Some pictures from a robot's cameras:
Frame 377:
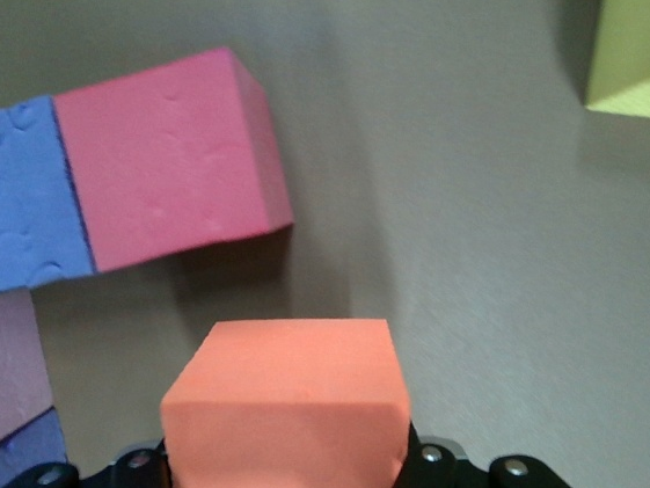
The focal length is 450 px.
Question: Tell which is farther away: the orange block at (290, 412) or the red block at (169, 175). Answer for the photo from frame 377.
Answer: red block

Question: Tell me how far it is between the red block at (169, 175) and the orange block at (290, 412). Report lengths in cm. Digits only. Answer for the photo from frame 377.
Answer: 8.4

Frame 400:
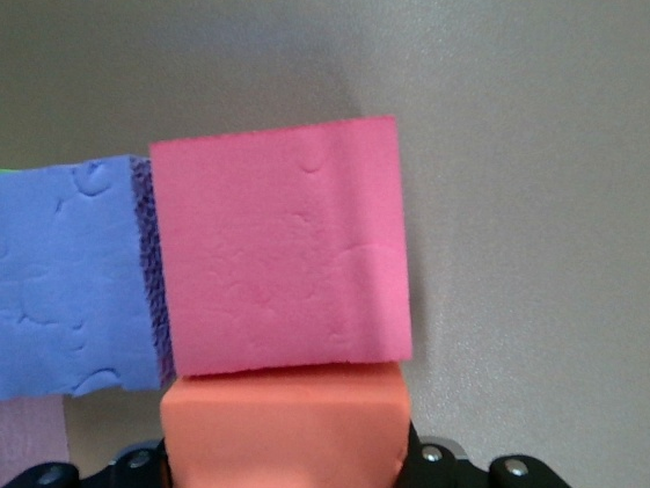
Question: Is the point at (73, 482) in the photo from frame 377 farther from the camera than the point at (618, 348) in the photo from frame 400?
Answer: no

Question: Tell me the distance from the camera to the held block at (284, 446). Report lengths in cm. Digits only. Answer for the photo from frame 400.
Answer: 10.8

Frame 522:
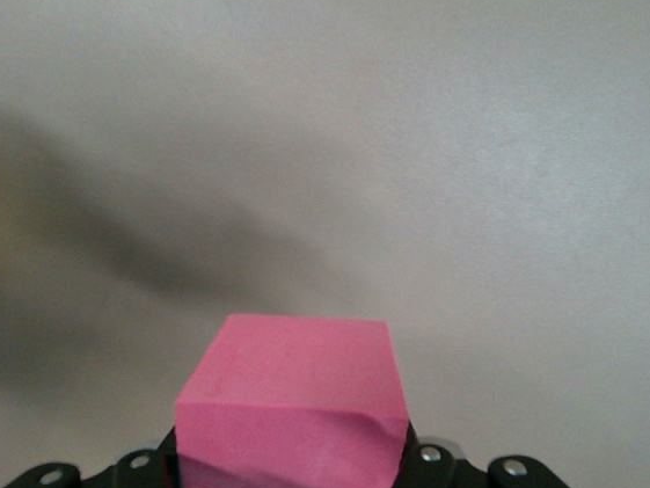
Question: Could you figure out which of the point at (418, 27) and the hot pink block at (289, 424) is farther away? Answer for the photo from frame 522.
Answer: point at (418, 27)

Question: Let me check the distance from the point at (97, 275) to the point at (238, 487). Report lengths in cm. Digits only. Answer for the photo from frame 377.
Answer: 14.1

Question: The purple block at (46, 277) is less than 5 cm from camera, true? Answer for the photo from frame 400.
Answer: no

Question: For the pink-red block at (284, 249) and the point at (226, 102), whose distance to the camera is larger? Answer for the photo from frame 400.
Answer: point at (226, 102)

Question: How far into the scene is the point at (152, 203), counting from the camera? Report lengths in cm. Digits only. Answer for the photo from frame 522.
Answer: 30.6

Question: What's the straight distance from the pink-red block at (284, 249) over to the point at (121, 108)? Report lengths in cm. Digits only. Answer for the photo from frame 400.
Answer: 10.4

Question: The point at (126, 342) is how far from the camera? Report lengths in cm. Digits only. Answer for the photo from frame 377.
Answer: 21.3

